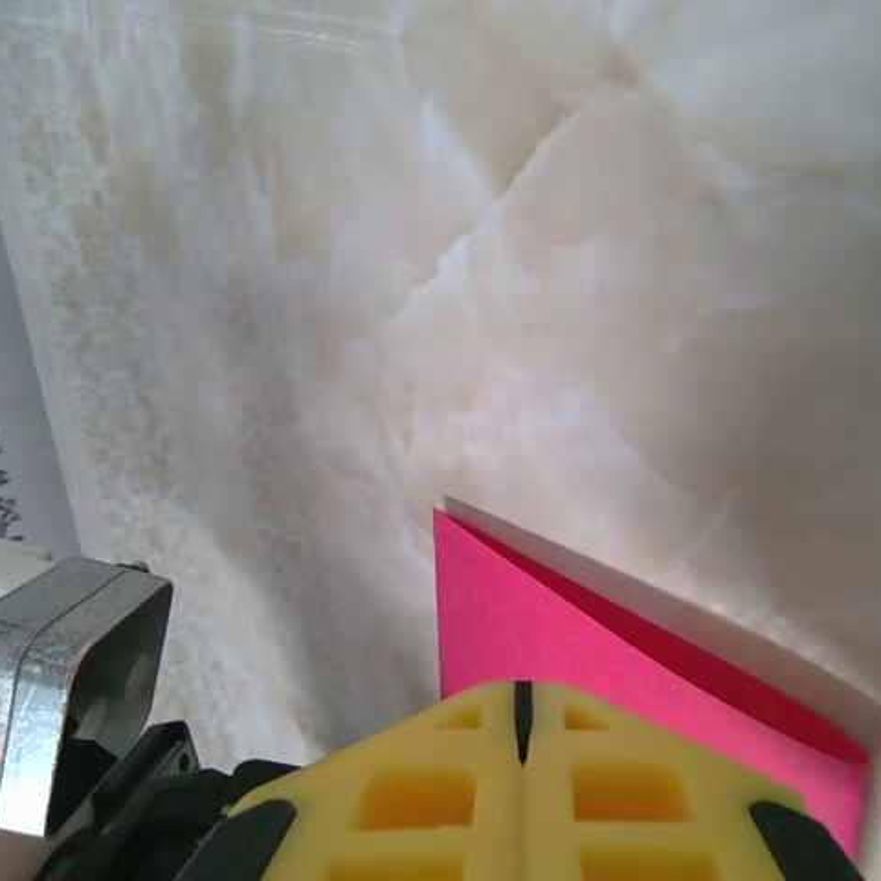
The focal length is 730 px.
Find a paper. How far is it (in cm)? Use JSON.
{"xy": [540, 624], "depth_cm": 13.4}
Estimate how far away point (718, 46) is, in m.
0.08
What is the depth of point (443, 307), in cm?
13.7
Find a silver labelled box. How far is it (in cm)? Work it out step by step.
Location: (35, 689)
Edge pixels: (19, 834), (71, 558)
Span in pixels = √((71 − 19)² + (834 − 558)²) = 281 px
Real span ≈ 5.4 cm
Depth = focal length × real span ÷ span in pixels = 730 × 5.4 ÷ 281 = 14.0 cm
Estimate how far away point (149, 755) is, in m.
0.20
